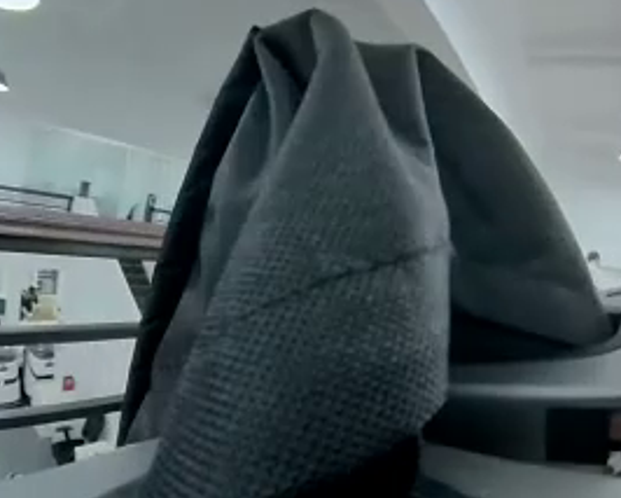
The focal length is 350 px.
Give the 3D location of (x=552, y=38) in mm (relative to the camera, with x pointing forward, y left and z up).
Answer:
(2921, -2454, 2077)

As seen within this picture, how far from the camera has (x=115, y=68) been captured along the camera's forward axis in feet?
13.871

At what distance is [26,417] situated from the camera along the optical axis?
0.525m

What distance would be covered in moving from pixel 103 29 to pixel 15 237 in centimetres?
454.8

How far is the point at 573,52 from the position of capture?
3030 millimetres

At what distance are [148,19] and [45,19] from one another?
1.246 meters

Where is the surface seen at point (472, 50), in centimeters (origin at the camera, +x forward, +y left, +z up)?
(197.9, -103.6, 123.5)

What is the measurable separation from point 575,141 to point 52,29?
7.267m

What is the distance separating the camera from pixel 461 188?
12.5cm

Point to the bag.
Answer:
[321,293]

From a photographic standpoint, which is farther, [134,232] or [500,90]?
[500,90]

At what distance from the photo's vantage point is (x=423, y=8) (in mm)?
1417

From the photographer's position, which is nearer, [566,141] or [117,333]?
[117,333]

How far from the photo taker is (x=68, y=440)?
352.3 cm

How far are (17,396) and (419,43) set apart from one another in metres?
6.704

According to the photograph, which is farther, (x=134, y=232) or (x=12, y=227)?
(x=134, y=232)

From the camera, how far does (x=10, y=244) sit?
46.4 cm

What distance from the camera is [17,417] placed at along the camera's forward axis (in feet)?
1.678
